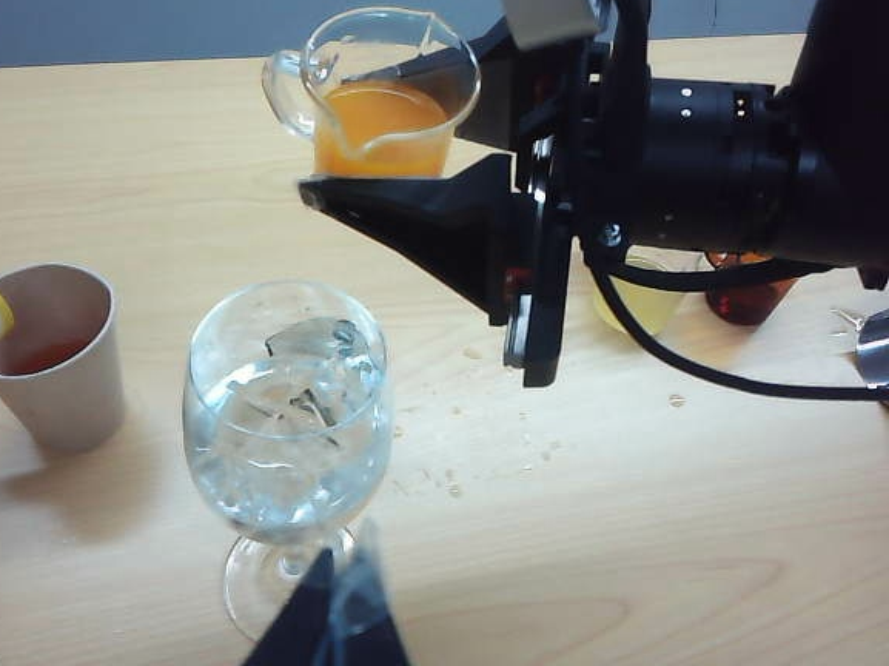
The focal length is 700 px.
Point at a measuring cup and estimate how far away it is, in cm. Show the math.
Location: (381, 87)
Endpoints: (265, 91), (478, 91)
Apparent size = 478 − 265 = 213 px
Real size ≈ 7.8 cm
Distance = focal length × real size / apparent size = 700 × 7.8 / 213 = 25.6 cm
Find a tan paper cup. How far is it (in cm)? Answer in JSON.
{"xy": [48, 372], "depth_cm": 33.7}
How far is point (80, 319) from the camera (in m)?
0.402
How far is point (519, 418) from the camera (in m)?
0.460
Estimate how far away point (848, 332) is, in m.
0.548
